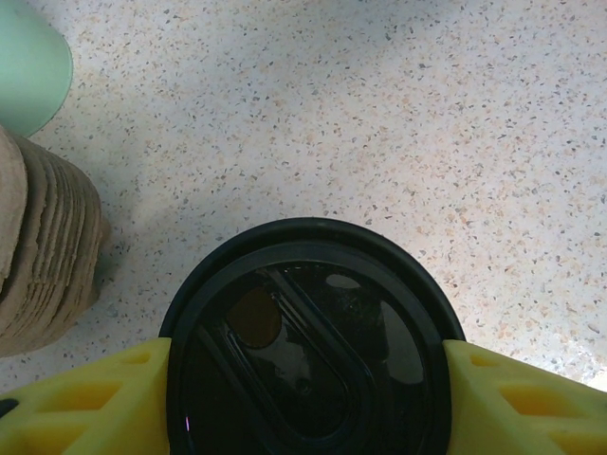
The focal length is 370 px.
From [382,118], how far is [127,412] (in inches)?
8.47

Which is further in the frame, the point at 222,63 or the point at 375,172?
the point at 222,63

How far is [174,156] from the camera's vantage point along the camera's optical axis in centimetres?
24.9

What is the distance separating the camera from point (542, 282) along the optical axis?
0.204m

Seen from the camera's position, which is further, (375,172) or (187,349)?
(375,172)

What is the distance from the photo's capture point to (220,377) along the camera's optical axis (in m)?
0.089

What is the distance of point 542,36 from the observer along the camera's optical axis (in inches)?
9.21

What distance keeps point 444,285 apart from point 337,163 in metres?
0.097

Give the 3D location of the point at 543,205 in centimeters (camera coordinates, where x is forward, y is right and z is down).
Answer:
(21.3, 14.0, -1.3)

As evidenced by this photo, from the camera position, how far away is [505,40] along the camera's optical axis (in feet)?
0.776

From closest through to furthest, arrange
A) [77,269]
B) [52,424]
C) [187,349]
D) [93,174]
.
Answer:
[52,424] → [187,349] → [77,269] → [93,174]

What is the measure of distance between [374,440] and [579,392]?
4.3 centimetres

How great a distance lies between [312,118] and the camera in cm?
24.2

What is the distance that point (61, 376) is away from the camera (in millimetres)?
72

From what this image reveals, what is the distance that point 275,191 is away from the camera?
0.771 feet

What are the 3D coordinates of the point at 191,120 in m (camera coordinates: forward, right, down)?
(0.253, -0.077, -0.073)

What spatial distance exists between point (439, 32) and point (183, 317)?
24.6 cm
